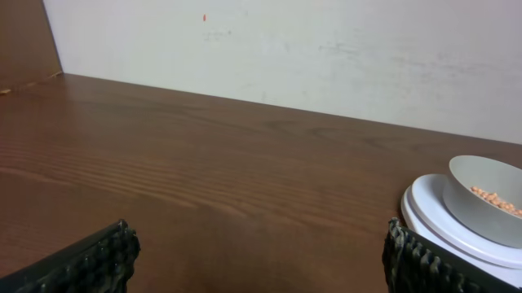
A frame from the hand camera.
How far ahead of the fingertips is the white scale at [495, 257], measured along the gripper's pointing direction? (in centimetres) 11.7 centimetres
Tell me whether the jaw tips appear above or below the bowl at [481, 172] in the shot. below
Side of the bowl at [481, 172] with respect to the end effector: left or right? right
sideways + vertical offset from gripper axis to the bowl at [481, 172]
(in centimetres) 28.1 centimetres right and 10.5 centimetres down
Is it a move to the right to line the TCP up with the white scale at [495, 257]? yes
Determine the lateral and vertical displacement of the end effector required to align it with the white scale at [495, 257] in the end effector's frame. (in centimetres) 23.3 centimetres right and 14.3 centimetres down
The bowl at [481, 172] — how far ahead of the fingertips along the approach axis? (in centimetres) 21.8 centimetres
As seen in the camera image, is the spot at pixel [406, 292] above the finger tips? no
